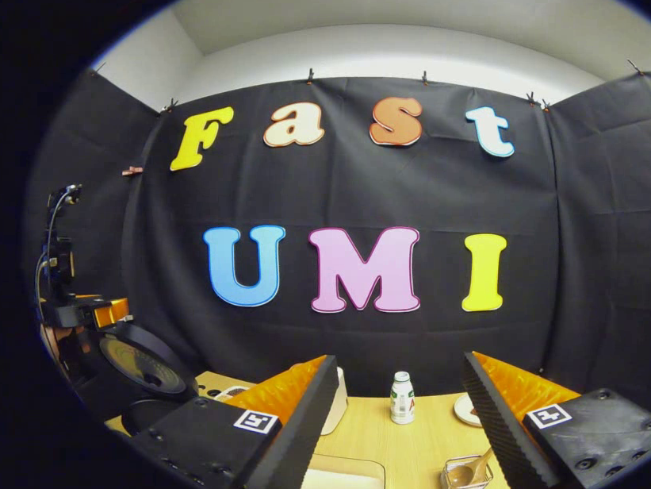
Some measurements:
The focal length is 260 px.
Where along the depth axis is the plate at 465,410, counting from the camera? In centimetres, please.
About 51.4 centimetres from the camera.
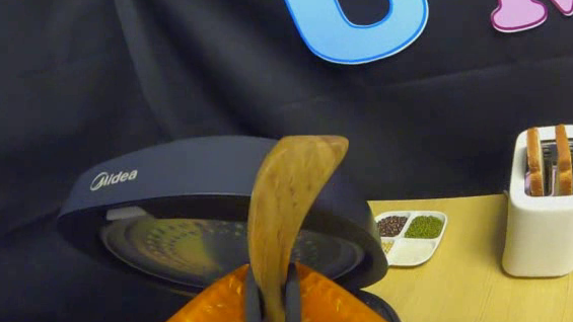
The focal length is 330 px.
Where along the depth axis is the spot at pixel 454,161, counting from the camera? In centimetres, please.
About 65.4 centimetres from the camera.
